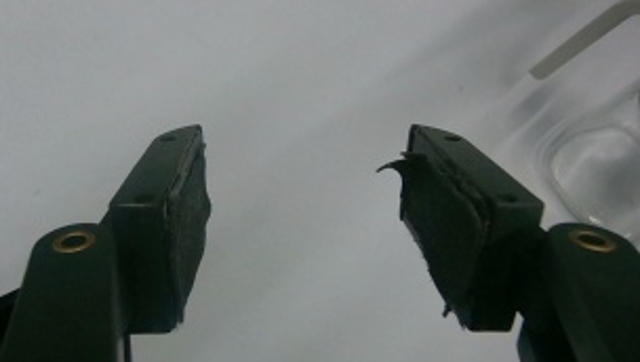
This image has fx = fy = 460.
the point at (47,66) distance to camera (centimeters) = 23
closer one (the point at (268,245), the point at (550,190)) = point at (268,245)
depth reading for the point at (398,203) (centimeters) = 24
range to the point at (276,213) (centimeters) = 23
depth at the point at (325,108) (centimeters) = 25
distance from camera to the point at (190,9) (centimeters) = 26
